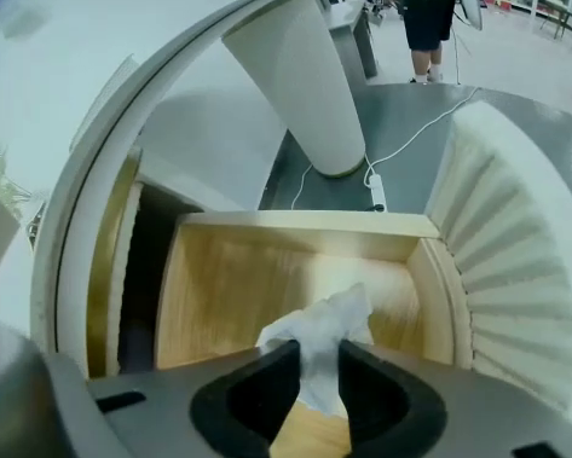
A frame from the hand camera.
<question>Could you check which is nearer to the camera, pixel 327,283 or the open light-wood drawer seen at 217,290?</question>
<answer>Pixel 327,283.</answer>
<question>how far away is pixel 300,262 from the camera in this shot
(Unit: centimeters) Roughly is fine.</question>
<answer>Approx. 24 centimeters.</answer>
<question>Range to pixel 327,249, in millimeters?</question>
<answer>Approx. 193 millimeters.</answer>
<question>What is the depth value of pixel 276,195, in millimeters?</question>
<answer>Approx. 1079 millimeters.</answer>
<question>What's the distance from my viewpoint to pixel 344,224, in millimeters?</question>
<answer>Approx. 118 millimeters.</answer>
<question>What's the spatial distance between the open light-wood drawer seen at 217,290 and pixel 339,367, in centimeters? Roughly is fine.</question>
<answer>Approx. 25 centimeters.</answer>
